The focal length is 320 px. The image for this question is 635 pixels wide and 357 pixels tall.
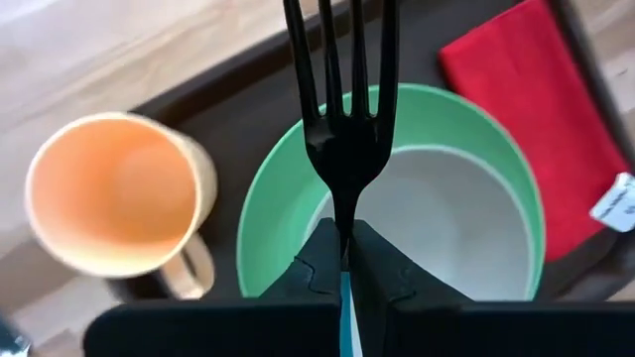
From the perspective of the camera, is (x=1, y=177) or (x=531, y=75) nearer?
(x=1, y=177)

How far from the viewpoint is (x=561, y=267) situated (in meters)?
0.321

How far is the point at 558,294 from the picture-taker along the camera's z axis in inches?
12.62

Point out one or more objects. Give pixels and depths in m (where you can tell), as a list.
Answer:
- tan cup [113,193]: 0.241 m
- teal handle [345,297]
- tines [360,87]: 0.089 m
- black fork [338,111]

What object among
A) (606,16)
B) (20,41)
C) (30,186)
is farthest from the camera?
(606,16)

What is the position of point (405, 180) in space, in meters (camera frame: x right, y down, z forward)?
(0.070, 0.000, 0.264)

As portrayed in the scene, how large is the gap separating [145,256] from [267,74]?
0.161 m

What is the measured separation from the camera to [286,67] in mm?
263

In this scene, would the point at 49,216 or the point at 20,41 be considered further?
the point at 20,41

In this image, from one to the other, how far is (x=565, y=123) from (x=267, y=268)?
11.98 inches

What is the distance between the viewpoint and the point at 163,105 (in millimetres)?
234

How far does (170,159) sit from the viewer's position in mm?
250

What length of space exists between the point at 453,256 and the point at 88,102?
0.323 metres

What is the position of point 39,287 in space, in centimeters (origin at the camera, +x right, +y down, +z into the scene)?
(-21.9, 8.3, 24.8)

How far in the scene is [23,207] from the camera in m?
0.242

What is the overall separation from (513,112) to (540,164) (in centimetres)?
5.8

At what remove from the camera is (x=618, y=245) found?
0.325 m

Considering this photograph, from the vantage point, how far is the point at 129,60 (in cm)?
24.8
